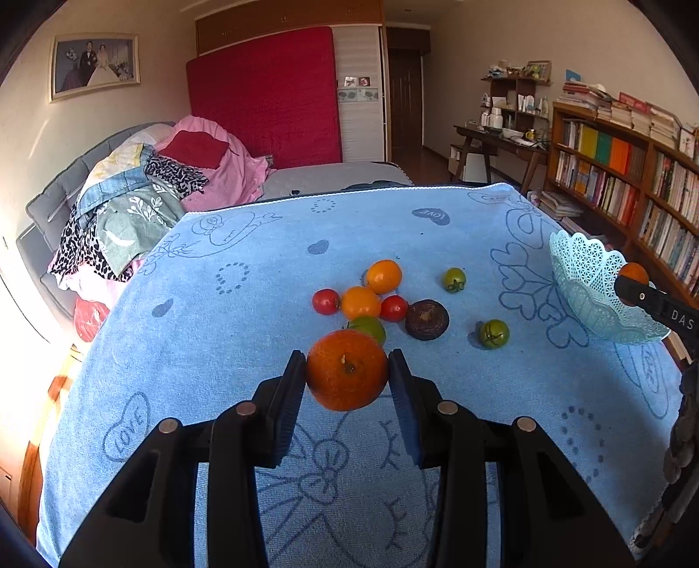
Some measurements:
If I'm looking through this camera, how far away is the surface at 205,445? I'd say 0.06 m.
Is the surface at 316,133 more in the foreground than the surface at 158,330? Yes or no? No.
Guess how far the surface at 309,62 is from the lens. About 2.13 m from the camera.
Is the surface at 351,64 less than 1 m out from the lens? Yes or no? No.
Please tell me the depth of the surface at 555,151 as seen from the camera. Approximately 1.21 m.
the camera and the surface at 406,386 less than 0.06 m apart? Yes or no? No.
